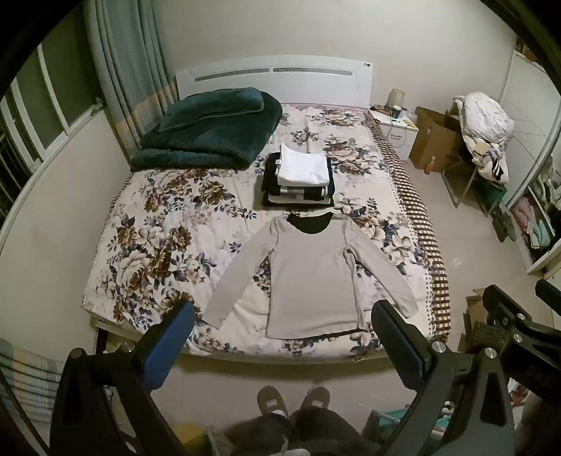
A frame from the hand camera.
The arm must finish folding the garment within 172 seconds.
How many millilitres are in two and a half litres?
2,500 millilitres
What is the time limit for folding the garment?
The time limit is 172 seconds.
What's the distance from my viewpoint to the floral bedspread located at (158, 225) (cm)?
87.9cm.
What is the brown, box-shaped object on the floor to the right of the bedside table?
It is a cardboard box.
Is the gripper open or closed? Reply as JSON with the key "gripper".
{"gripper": "open"}
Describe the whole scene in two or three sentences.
A bedroom is seen from above, with a bed in the middle that has a white headboard and a flower-patterned cover. Some clothing, a folded dark blanket and a small stack of items lie on the bed. Black gripper parts show at the edges, and someone's feet are visible at the bottom.
